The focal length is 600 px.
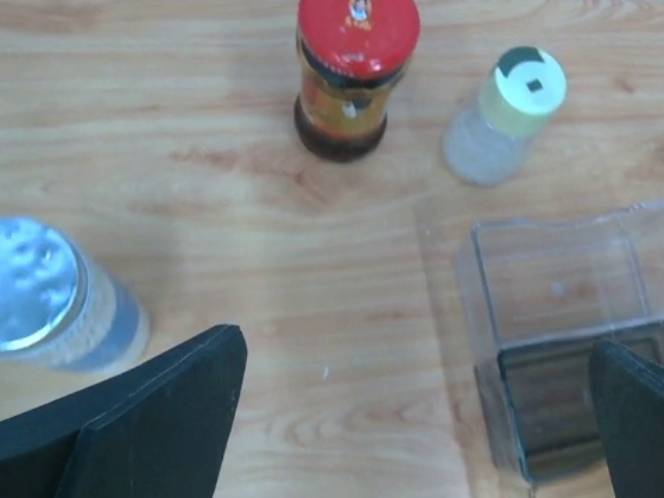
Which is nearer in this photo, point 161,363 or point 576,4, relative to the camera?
point 161,363

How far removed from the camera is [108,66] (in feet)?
1.50

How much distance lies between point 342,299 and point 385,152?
4.60 inches

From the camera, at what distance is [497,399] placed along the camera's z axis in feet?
1.20

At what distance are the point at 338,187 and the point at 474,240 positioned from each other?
10.7cm

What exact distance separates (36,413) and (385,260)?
0.35 metres

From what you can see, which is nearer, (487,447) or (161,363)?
(161,363)

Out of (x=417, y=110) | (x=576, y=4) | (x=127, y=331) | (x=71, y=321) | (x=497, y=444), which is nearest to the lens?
(x=71, y=321)

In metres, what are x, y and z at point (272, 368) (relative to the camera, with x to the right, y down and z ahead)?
(-0.038, 0.080, 0.409)

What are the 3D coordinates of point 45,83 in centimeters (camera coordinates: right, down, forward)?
(-19.6, -11.4, 45.0)

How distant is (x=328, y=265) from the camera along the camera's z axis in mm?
430

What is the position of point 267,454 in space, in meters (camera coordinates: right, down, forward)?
(-0.041, 0.133, 0.394)

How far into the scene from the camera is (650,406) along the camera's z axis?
0.10 meters

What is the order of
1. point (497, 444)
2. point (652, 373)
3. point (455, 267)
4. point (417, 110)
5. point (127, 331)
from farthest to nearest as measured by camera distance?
point (417, 110) → point (455, 267) → point (497, 444) → point (127, 331) → point (652, 373)

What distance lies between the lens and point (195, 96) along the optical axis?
456 millimetres

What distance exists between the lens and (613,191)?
1.517 feet

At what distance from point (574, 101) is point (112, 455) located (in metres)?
0.48

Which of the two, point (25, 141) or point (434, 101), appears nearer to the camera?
point (25, 141)

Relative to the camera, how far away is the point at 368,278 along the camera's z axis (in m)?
0.43

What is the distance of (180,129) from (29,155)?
0.10 m

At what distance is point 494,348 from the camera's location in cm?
36.1

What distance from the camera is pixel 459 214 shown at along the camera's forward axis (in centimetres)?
44.7

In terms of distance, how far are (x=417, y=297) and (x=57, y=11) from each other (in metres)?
0.33
